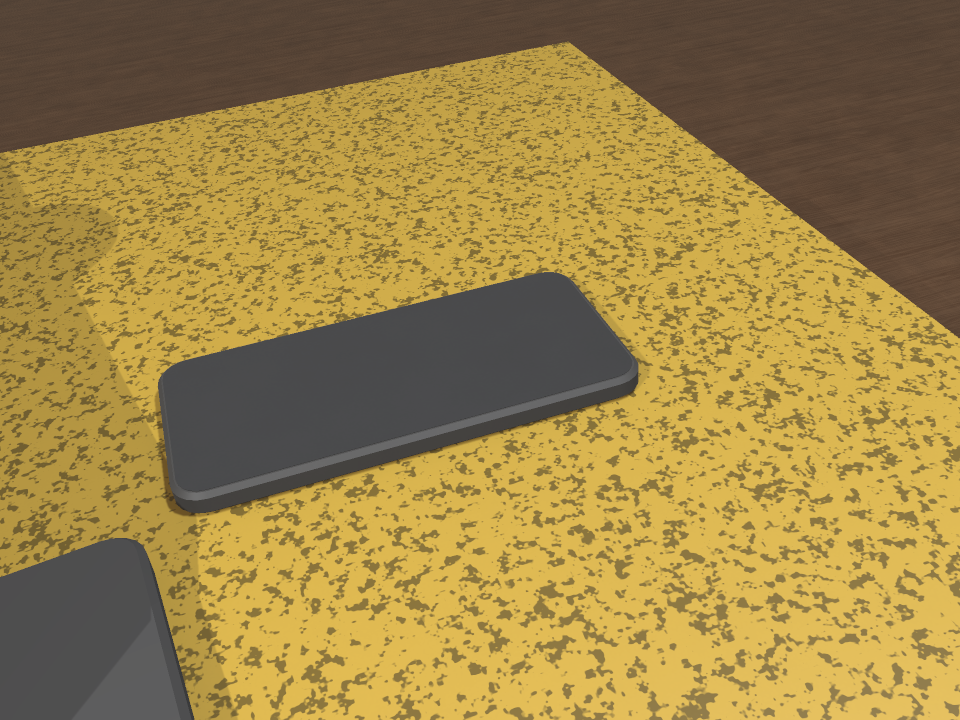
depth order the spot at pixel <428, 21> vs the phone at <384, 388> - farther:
The spot at pixel <428, 21>.
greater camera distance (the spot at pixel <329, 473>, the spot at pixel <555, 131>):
The spot at pixel <555, 131>.
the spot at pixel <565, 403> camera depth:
0.304 m.
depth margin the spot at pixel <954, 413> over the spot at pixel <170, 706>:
0.075 m.
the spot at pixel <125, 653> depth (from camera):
0.232 m.
